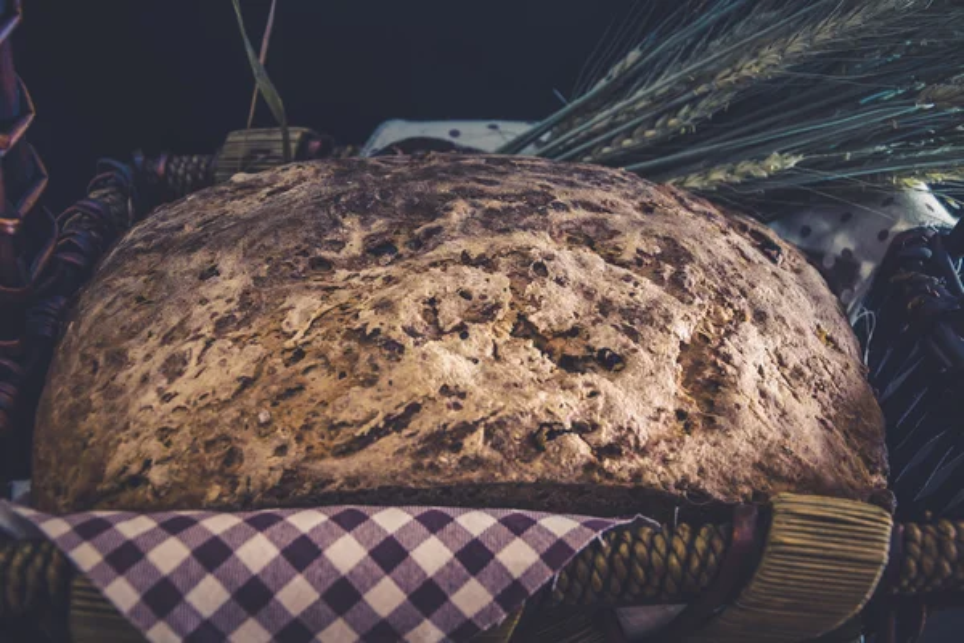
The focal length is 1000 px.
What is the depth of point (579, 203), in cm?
35.5
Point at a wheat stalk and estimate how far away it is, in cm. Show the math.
Location: (736, 172)
Edge pixels: (667, 182), (802, 159)
Size in the image = √((802 − 667)² + (182 − 159)²) = 137 px
True size ≈ 5.4 cm
Distance = focal length × true size ÷ size in the image = 1000 × 5.4 ÷ 137 = 39.4 cm
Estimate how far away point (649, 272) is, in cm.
33.3
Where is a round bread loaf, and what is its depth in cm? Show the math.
Location: (452, 348)
Edge pixels: (60, 348), (857, 348)
Size in the image = 857 − 60 = 797 px
True size ≈ 24.6 cm
Distance = focal length × true size ÷ size in the image = 1000 × 24.6 ÷ 797 = 30.9 cm
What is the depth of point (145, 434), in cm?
28.9
